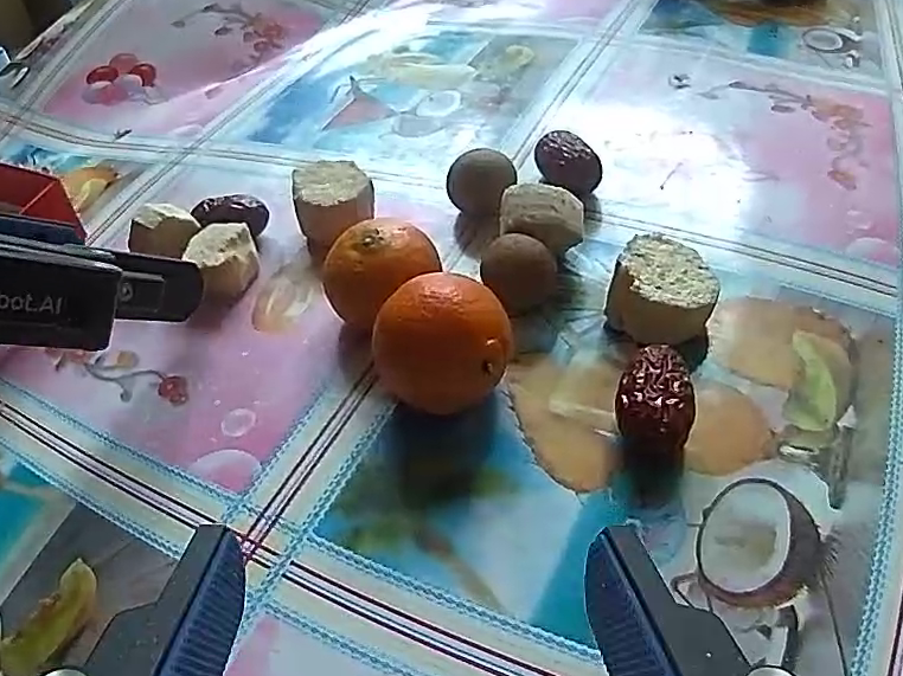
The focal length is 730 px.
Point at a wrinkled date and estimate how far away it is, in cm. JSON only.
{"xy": [658, 386], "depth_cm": 16.6}
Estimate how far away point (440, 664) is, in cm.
14.5
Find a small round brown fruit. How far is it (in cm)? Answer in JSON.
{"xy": [519, 269], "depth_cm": 20.0}
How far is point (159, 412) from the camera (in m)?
0.208
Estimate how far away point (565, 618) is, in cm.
14.7
